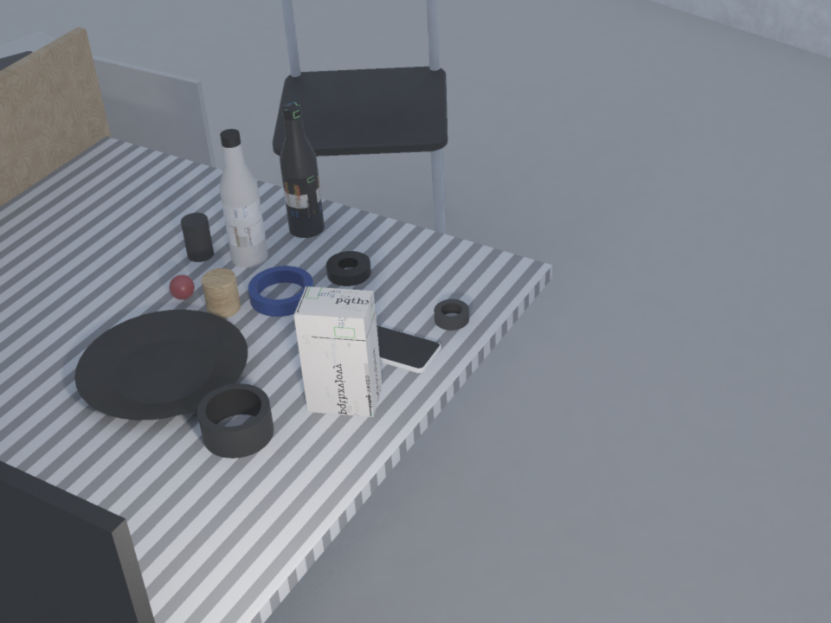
How far away does the box at (338,350) sit from the point where this was shot in metres?
Answer:
approximately 1.66 metres
Who's closer to the camera, the plate at (160,364) or the spot at (596,382)?
Answer:
the plate at (160,364)
Report the point-to-point distance between the plate at (160,364) and the box at (338,350). [metres]
Answer:
approximately 0.32 metres
how far is the spot at (338,376) from the spot at (596,382) in real life
[metres]
Answer:
approximately 1.44 metres
Along the viewing direction, how far away is the spot at (304,272) in metres?
Answer:
approximately 1.96 metres
